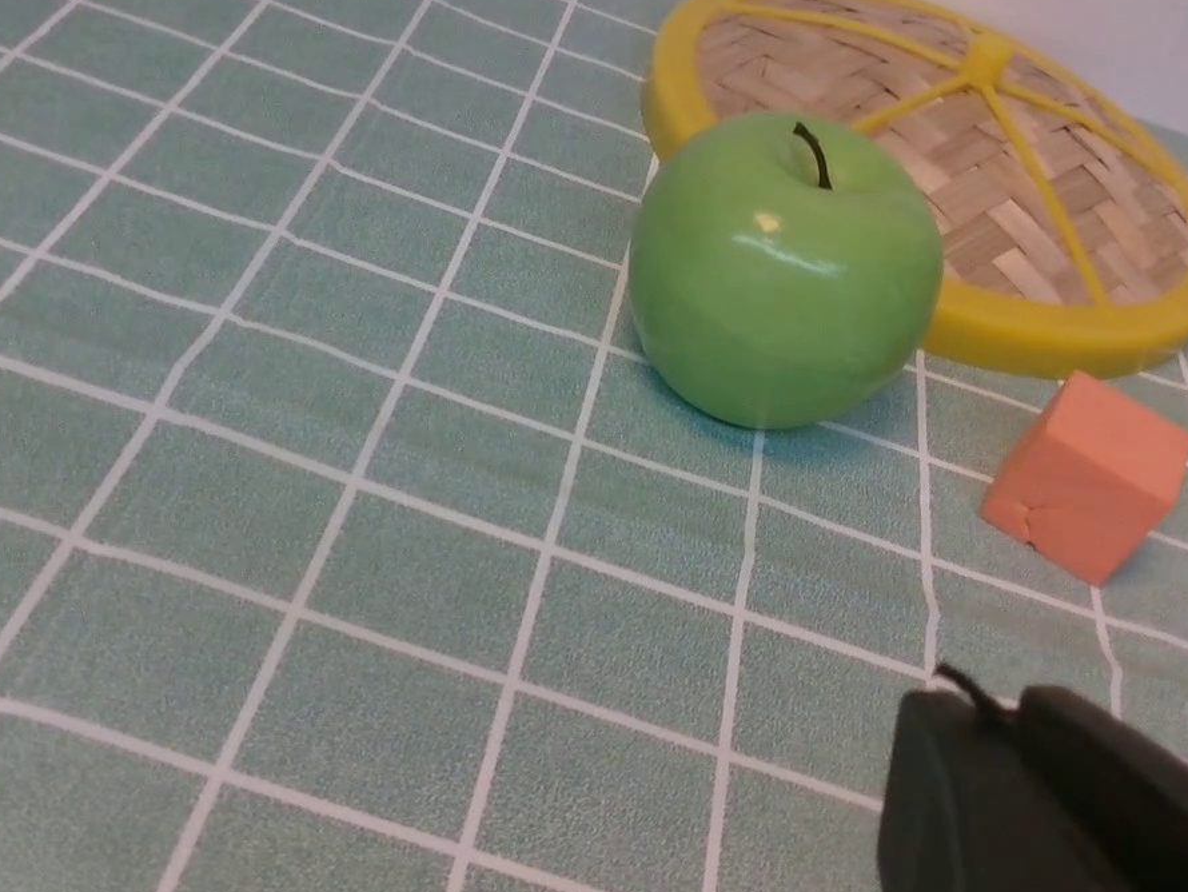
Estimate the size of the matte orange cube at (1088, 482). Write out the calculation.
Physical span ~ 4.7 cm
Edge pixels: (1043, 555), (1139, 402)
Span in pixels = sqrt((1139 - 1043)**2 + (555 - 402)**2) = 181 px
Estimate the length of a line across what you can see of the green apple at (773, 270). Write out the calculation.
Physical span ~ 7.7 cm
Edge pixels: (631, 242), (936, 303)
Span in pixels = sqrt((936 - 631)**2 + (303 - 242)**2) = 311 px
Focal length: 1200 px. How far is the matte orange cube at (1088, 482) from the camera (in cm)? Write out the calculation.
Distance from the camera = focal length * physical span / span in pixels = 1200 * 4.7 / 181 = 31.2 cm
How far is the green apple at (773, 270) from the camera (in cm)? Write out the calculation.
Distance from the camera = focal length * physical span / span in pixels = 1200 * 7.7 / 311 = 29.7 cm
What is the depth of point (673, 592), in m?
0.284
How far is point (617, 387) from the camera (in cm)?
32.8
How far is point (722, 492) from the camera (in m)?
0.311
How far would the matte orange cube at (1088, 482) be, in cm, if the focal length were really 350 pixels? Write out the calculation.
Distance from the camera = focal length * physical span / span in pixels = 350 * 4.7 / 181 = 9.1 cm
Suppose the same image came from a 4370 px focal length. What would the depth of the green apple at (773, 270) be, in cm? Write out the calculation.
Distance from the camera = focal length * physical span / span in pixels = 4370 * 7.7 / 311 = 108.2 cm
